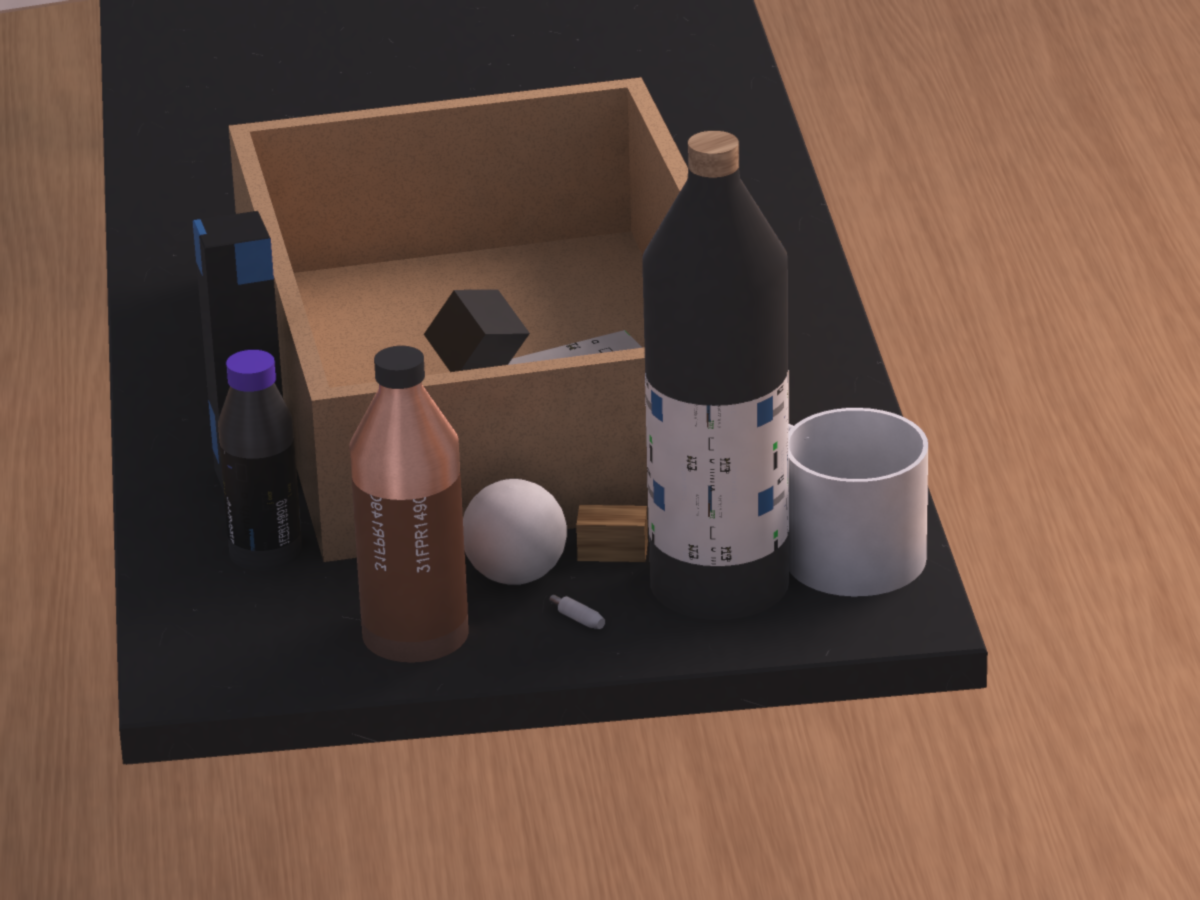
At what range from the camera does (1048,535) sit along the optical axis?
159.57 inches

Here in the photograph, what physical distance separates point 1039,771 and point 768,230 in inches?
53.76

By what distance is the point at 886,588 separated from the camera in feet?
8.409

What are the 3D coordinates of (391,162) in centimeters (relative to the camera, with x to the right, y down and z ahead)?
(-14.9, -20.6, 291.6)

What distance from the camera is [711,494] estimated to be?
2496mm

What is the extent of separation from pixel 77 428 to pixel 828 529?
187.8 cm

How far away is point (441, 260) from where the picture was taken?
2.954 m

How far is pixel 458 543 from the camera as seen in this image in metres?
2.491

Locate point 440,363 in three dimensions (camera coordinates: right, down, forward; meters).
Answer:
(-0.111, -0.060, 2.825)

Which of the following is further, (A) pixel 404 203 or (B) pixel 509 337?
(A) pixel 404 203

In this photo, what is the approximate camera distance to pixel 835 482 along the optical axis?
8.274 ft

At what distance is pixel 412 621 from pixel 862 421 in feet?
1.064

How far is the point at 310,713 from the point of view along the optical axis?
2.472 metres

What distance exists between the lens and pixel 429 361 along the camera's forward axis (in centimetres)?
282.7

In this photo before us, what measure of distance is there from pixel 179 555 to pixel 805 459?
0.408 meters

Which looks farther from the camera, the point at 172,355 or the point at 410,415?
the point at 172,355

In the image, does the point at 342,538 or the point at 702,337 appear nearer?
the point at 702,337
